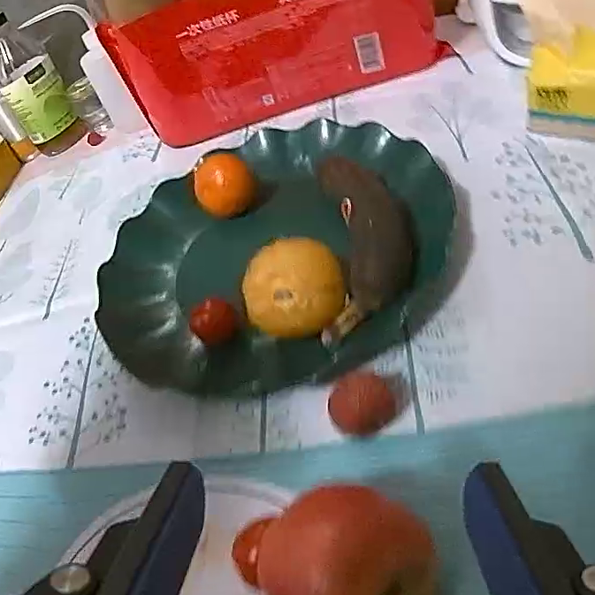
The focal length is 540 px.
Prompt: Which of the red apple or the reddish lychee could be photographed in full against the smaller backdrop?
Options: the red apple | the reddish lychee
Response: the reddish lychee

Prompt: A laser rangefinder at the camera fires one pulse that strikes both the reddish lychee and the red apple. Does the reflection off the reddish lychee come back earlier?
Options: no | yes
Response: no

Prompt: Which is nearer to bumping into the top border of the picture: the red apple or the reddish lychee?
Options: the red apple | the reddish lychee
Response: the reddish lychee

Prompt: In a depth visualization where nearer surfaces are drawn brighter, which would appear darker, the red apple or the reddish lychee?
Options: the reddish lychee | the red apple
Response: the reddish lychee

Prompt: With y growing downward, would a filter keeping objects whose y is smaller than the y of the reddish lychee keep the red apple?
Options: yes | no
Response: no

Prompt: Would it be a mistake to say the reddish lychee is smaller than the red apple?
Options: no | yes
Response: no

